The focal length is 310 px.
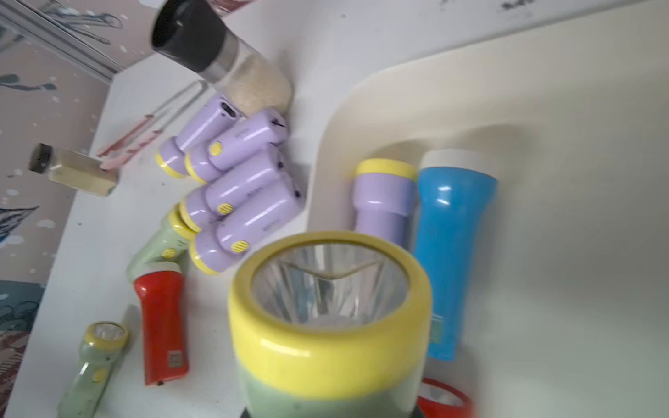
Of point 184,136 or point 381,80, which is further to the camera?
point 184,136

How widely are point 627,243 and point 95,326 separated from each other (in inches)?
20.21

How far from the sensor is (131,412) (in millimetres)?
352

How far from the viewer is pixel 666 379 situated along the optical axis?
5.85 inches

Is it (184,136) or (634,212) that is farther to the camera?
(184,136)

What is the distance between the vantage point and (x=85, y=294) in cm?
48.8

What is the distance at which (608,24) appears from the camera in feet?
0.47

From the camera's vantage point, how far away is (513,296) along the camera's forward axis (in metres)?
0.19

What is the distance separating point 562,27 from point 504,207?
0.317ft

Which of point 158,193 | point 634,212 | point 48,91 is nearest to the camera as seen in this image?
point 634,212

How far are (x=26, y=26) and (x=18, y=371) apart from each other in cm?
62.6

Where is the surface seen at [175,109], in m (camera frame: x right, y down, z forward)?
(-0.240, -0.140, 0.470)

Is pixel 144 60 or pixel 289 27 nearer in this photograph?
pixel 289 27

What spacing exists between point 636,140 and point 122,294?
55.8 centimetres

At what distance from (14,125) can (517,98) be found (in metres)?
0.84

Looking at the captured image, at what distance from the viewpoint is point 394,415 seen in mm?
60

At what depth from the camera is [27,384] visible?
51.3 centimetres

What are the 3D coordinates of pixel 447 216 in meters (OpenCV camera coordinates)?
(0.068, 0.005, 0.186)

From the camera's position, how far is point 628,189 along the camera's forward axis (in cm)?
17.5

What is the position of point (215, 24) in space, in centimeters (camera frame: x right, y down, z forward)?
(-10.2, -14.8, 26.9)

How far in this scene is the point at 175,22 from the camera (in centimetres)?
27.8

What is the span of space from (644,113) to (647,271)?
0.09 m

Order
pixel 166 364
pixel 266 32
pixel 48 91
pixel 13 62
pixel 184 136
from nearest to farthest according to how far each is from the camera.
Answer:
pixel 166 364, pixel 184 136, pixel 266 32, pixel 13 62, pixel 48 91
